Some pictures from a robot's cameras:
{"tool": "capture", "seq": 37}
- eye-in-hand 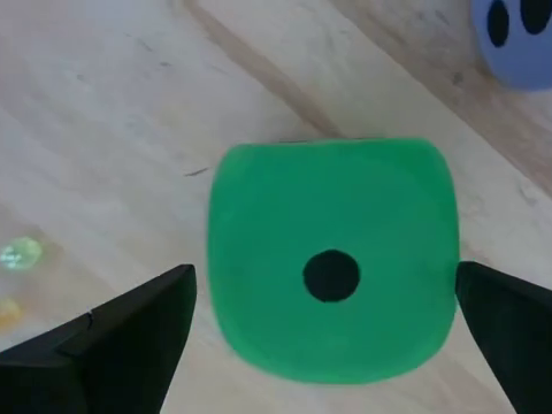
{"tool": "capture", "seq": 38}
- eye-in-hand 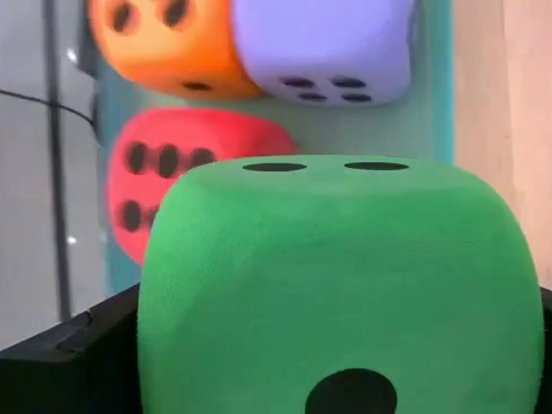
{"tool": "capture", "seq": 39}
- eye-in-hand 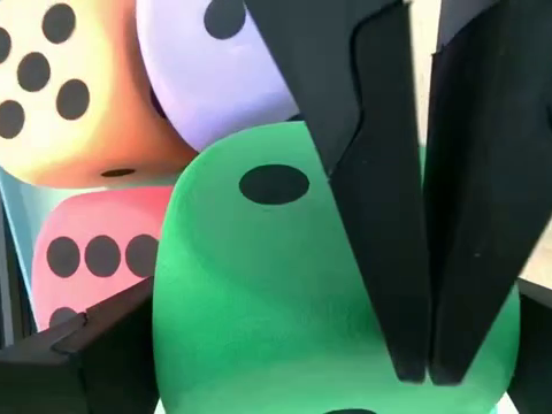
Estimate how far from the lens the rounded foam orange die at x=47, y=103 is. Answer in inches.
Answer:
5.9
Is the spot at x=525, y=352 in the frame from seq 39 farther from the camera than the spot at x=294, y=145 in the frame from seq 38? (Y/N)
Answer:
N
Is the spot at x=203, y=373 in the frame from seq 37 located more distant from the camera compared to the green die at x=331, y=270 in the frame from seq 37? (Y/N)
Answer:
Y
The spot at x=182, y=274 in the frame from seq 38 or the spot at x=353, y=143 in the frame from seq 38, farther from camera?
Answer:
spot at x=353, y=143 in the frame from seq 38
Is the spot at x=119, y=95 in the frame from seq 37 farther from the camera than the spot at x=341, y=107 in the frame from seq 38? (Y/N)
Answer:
N
